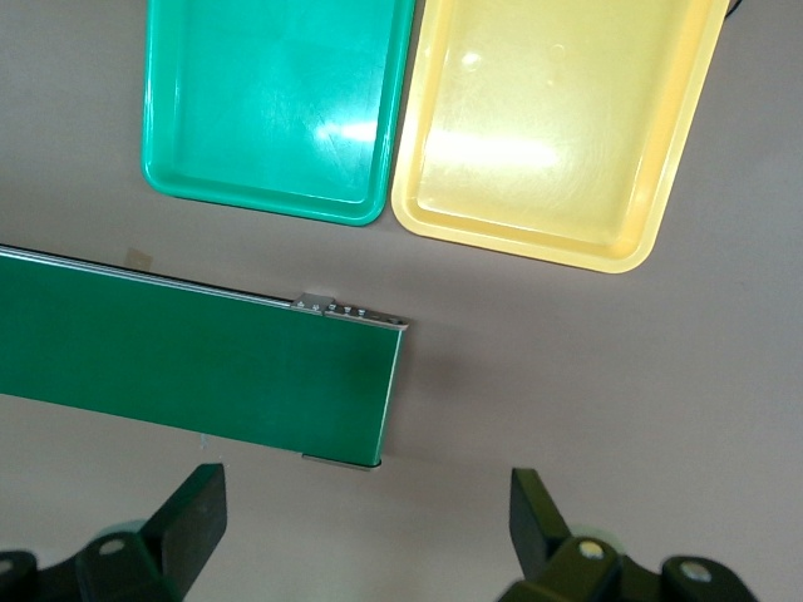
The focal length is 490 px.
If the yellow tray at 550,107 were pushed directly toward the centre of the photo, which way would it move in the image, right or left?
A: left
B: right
A
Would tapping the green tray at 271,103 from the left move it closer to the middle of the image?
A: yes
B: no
A
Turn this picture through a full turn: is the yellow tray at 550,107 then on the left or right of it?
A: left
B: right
B
